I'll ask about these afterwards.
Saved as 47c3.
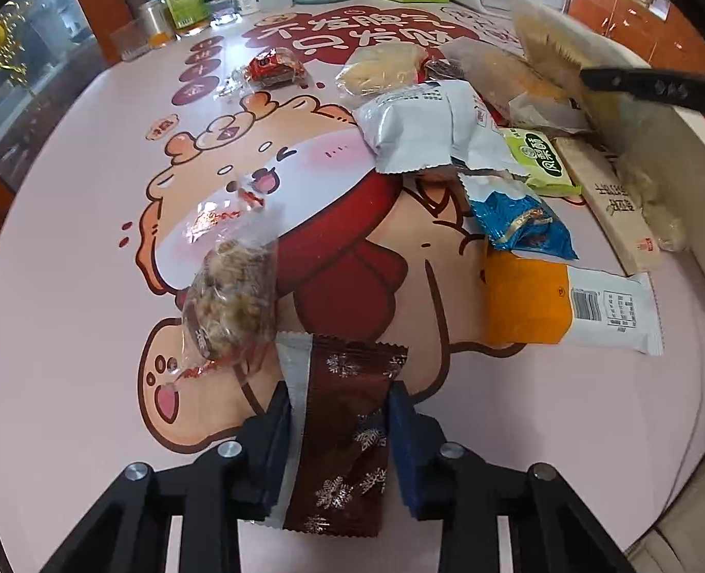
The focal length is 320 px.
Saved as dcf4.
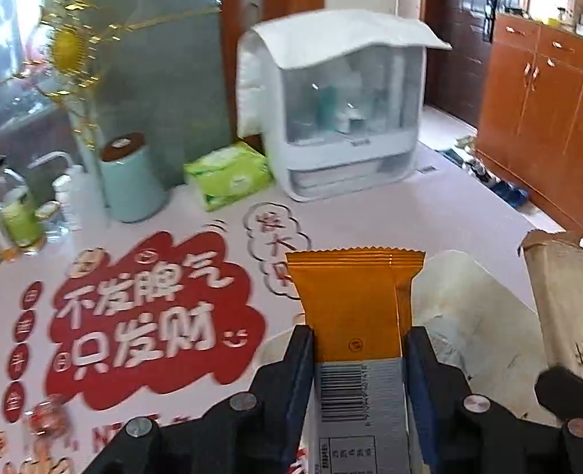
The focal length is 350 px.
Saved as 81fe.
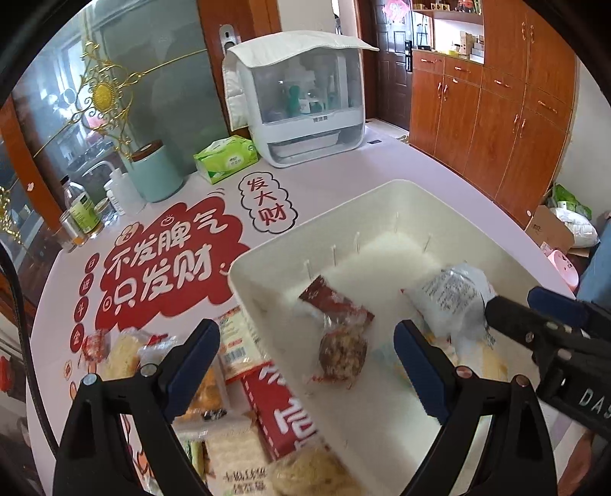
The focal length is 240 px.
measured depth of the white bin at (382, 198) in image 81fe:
11 inches
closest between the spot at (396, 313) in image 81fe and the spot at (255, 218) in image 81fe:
the spot at (396, 313) in image 81fe
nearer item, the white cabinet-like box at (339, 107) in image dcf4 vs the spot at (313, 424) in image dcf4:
the spot at (313, 424) in image dcf4
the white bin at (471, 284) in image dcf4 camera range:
14 inches
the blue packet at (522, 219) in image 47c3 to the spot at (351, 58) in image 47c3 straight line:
8 inches
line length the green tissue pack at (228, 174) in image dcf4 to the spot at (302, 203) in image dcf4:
5 inches
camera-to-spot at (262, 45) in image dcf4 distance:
18 inches
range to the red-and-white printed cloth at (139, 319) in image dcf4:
17 inches
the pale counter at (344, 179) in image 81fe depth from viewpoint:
17 inches
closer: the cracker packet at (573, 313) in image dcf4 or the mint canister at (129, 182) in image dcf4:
the cracker packet
